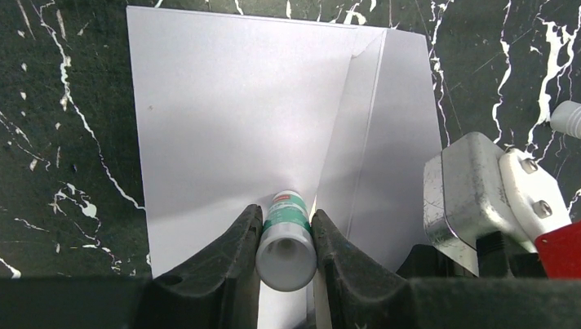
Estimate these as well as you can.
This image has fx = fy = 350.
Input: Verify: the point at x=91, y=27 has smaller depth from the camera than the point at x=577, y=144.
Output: yes
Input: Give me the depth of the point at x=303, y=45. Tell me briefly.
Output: Estimated at 155 millimetres.
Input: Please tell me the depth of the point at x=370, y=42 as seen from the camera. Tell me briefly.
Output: 165 millimetres.
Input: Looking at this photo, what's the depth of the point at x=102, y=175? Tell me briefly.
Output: Maybe 151 millimetres.
